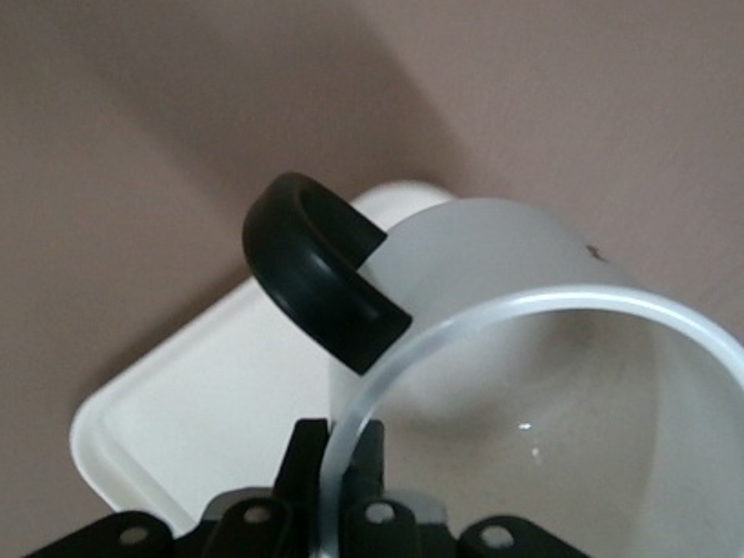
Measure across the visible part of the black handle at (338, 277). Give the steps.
Actual size ~ 3.8 cm
Edges: (257, 200), (399, 335)
Apparent size = sqrt((399 - 257)**2 + (335 - 200)**2) = 196 px
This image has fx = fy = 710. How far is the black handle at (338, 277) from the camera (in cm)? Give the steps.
Depth = focal length * actual size / apparent size = 710 * 3.8 / 196 = 13.8 cm
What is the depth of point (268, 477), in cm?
34.0
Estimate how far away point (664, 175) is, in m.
0.306
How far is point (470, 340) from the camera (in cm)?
21.9
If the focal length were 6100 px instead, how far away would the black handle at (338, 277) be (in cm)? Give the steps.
Depth = focal length * actual size / apparent size = 6100 * 3.8 / 196 = 118.3 cm
